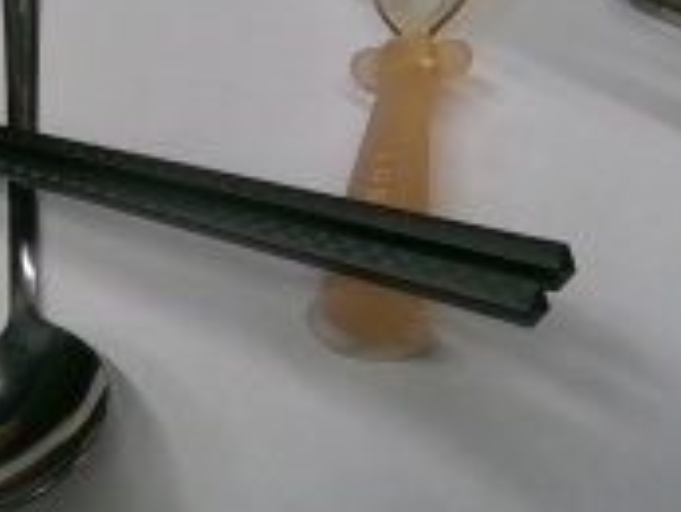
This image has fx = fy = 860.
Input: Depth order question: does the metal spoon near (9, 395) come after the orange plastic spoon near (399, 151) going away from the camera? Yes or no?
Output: no
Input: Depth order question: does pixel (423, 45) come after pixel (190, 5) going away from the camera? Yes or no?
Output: no
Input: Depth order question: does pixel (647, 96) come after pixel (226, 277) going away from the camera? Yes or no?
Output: yes
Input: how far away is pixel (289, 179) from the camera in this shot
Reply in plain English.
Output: The camera is 7.3 inches from pixel (289, 179).
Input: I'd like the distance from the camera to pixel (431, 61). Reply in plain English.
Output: Looks like 7.5 inches.
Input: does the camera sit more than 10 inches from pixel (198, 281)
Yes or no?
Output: no
